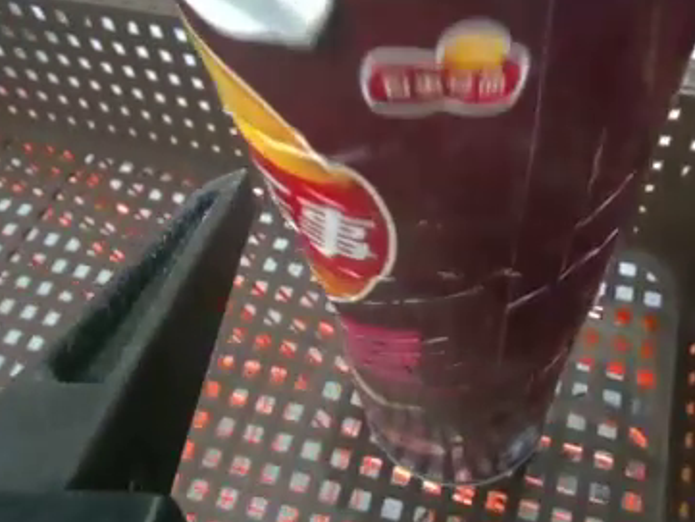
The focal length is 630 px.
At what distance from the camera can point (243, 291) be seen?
26.9 centimetres

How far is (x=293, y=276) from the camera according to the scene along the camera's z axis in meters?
0.268

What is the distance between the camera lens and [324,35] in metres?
0.051

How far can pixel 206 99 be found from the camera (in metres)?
0.267

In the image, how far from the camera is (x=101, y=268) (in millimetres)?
284

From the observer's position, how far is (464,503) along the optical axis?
0.702ft

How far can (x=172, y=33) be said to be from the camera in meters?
0.247

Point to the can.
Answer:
[468, 268]
